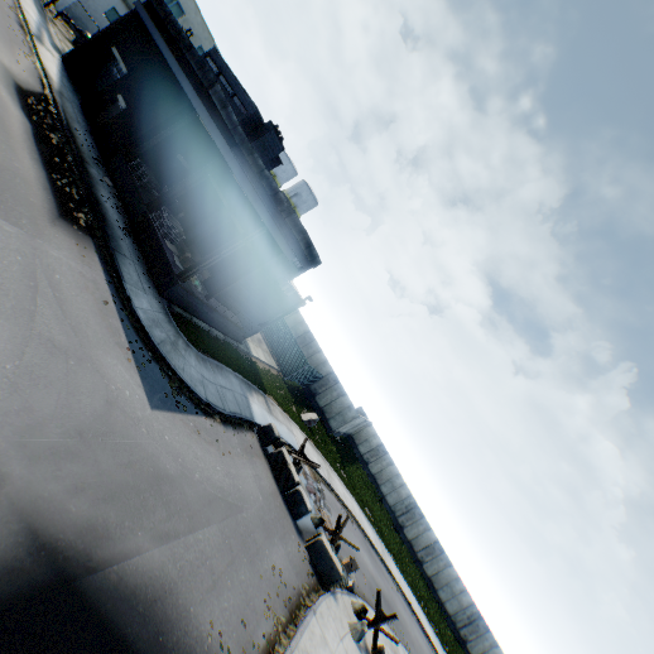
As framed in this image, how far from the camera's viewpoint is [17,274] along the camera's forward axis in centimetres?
940

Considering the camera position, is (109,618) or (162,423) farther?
(162,423)

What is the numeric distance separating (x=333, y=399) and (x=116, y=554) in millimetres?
31403

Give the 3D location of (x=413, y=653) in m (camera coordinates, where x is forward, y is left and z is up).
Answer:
(25.49, -4.90, -19.01)

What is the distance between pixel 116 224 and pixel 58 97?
817 centimetres

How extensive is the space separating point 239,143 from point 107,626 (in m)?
22.9

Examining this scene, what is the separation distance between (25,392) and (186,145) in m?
17.9

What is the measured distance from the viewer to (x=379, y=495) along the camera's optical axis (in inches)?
1820

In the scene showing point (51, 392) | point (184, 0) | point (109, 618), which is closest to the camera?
point (109, 618)

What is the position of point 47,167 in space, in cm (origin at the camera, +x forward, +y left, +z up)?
(1388, 1039, 593)

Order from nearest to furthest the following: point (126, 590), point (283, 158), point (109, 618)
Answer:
point (109, 618), point (126, 590), point (283, 158)

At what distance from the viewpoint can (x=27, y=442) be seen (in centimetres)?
735

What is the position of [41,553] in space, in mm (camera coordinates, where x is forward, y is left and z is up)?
(6579, 4725, -3704)

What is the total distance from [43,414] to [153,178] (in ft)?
52.9

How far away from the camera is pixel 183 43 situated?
2078 centimetres

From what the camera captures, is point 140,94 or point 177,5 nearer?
point 140,94

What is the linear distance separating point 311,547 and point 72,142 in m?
20.8

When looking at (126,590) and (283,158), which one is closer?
(126,590)

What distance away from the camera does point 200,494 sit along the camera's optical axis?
1220 cm

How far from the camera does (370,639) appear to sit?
1901 centimetres

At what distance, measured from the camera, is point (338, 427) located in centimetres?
3829

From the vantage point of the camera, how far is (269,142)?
24550mm

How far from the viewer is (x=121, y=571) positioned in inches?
314
